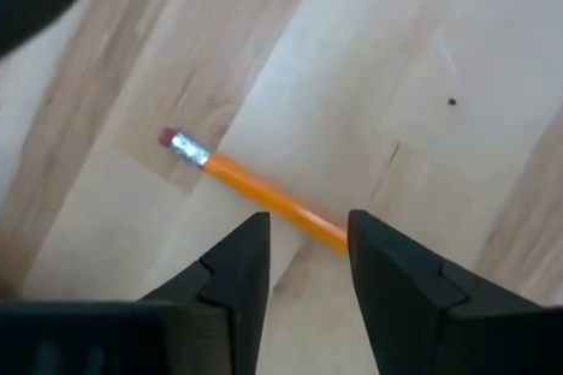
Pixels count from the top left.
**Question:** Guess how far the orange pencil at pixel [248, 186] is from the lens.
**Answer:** 14.0 centimetres

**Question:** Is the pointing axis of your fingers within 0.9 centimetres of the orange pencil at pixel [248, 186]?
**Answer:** no

